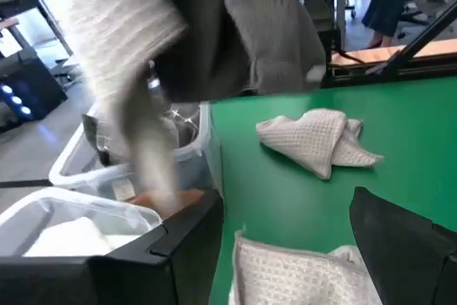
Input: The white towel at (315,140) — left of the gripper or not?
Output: no
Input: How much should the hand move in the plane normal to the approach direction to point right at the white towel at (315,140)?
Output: right by 7.8 centimetres; down by 7.6 centimetres
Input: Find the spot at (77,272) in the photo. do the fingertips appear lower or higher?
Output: higher
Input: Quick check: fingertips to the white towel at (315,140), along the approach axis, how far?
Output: 33.6 centimetres
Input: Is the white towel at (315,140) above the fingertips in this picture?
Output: yes
